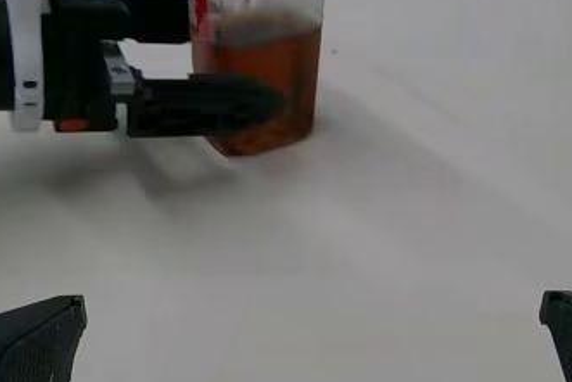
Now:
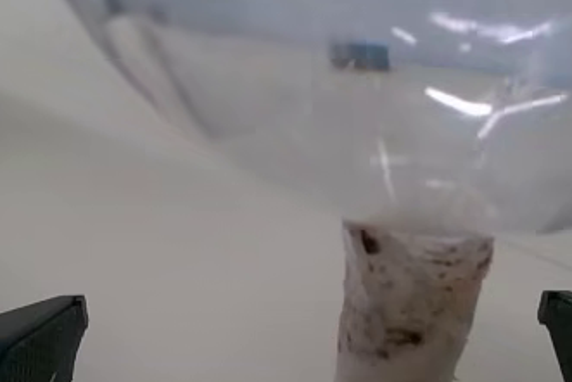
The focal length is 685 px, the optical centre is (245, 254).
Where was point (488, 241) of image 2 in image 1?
out of view
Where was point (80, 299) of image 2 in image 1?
on the gripper
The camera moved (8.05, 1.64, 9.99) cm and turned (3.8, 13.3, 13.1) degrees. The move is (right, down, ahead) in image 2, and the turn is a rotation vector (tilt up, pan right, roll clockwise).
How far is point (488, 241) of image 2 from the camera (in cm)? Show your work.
Match in image 1: out of view, so can't triangulate
Depth ≈ 7.8 cm
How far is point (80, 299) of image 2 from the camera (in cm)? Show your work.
Match in image 1: it moves with the camera, so can't triangulate
Depth ≈ 9.7 cm
